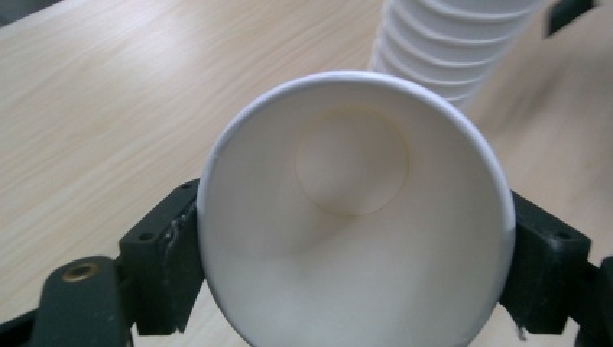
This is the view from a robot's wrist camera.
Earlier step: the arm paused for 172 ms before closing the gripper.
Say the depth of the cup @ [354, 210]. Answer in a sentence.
Its depth is about 13.3 centimeters.
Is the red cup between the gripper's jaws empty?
The cup between the jaws looks empty, but it is white rather than red.
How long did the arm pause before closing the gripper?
The arm paused for 172 ms.
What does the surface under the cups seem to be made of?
It seems to be made of wood or a wood-look laminate.
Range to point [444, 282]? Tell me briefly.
Roughly 8.7 centimeters from the viewpoint.
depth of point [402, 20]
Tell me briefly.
Roughly 17.5 centimeters from the viewpoint.
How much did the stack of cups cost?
I can't tell what the stack of cups cost from a photo.
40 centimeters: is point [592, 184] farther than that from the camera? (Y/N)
N
